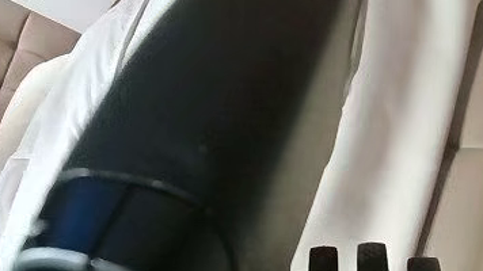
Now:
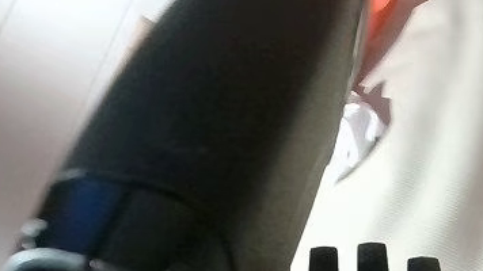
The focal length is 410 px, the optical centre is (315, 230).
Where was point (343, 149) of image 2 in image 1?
hidden
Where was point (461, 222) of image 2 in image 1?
[348, 190]
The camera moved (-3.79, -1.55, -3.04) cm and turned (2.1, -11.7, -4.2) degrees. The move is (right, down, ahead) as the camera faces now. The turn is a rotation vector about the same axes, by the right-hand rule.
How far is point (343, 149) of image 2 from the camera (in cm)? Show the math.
Same point in image 1: hidden, so can't triangulate
Depth by eye ≈ 57.0 cm
